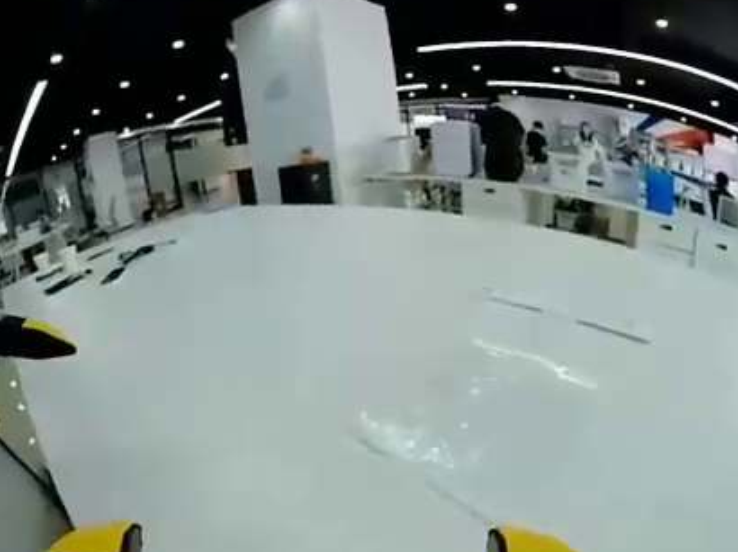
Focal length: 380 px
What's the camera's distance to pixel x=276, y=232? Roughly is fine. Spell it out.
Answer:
One hundred seven centimetres.
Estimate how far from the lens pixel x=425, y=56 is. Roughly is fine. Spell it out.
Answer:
Five hundred twenty-one centimetres.
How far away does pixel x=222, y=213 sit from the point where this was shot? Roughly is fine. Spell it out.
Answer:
One hundred sixty-five centimetres.
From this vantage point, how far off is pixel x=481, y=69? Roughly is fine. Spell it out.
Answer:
Five hundred eighty-three centimetres.
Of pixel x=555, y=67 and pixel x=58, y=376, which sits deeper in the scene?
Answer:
Pixel x=555, y=67.
